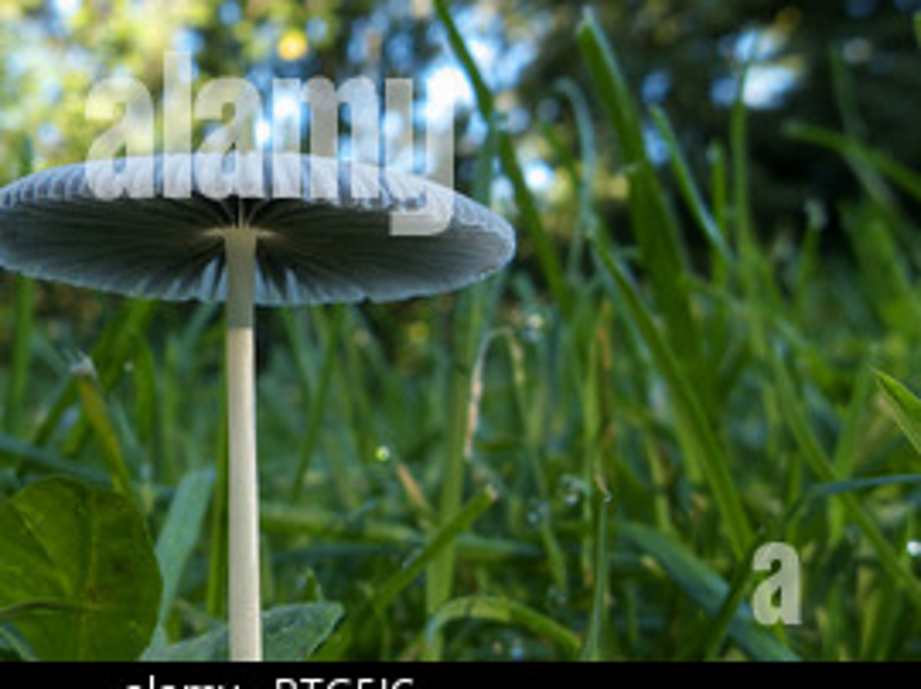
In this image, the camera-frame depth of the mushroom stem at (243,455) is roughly 6 cm.
